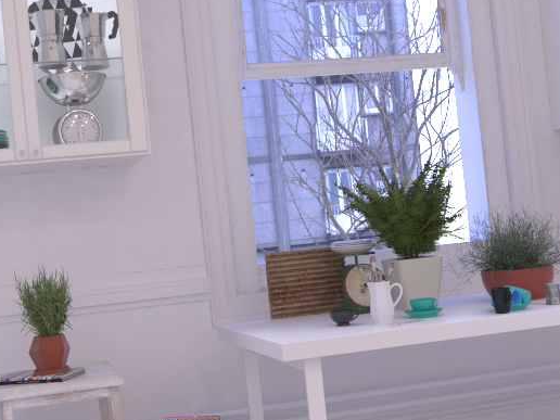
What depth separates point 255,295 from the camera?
12.3 ft

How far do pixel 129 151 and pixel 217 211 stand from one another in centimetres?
59

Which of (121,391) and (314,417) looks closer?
(314,417)

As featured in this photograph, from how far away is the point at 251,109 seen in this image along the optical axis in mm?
7273

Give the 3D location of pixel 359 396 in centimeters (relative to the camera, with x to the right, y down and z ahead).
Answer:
(31, 73, 378)

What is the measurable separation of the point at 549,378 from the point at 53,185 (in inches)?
86.4

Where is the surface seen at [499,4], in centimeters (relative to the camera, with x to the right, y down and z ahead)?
(91, -86, 413)

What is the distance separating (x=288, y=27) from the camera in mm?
3989

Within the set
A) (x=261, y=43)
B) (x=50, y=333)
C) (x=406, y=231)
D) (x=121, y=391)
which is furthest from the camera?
(x=261, y=43)

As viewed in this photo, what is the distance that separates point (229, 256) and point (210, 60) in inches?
30.1

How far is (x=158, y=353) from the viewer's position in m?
3.61

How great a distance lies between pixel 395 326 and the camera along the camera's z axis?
114 inches

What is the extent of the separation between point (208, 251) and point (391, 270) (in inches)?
36.0

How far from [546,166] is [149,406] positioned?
194 cm

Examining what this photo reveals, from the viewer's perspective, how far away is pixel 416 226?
10.9ft

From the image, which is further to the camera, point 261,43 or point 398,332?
point 261,43

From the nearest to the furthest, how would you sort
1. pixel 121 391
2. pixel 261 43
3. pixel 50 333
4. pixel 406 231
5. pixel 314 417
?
pixel 314 417 → pixel 50 333 → pixel 406 231 → pixel 121 391 → pixel 261 43

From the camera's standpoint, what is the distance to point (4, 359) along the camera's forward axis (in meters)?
3.43

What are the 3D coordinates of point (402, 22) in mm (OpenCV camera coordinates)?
(513, -796, 4151)

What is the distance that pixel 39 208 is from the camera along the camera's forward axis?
11.5 feet

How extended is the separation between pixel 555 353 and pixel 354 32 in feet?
5.19

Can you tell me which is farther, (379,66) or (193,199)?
(379,66)

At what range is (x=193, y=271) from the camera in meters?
3.66
